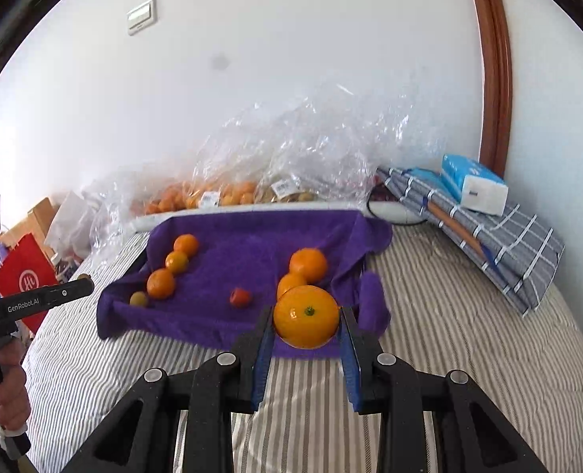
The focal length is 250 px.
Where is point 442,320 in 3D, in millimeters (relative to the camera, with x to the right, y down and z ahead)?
(159, 87, 212)

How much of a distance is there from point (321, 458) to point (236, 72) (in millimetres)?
604

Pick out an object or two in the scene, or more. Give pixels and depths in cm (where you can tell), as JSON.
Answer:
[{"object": "bed", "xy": [480, 337], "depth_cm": 18.2}, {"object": "plain white wall", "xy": [301, 79], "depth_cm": 42.1}, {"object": "light switch", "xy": [142, 17]}, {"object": "purple towel", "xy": [261, 250], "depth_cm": 33.7}]

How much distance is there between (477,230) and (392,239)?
130 millimetres

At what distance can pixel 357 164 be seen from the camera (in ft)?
1.17

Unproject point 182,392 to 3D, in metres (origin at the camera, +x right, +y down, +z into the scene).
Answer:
(-0.038, 0.051, 0.064)

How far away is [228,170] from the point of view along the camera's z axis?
485 mm

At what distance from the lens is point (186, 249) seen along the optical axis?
339 mm

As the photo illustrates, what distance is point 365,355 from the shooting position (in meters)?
0.08

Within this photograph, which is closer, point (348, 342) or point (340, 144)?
point (348, 342)

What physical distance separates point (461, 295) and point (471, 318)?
3.5 centimetres

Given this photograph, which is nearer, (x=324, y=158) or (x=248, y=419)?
(x=248, y=419)

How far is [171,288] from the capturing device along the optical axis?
286mm

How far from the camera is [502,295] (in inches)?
8.45

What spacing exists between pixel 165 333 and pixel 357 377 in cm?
24.6

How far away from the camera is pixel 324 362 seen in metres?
0.20

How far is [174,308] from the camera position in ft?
0.89

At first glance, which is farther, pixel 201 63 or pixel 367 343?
pixel 201 63
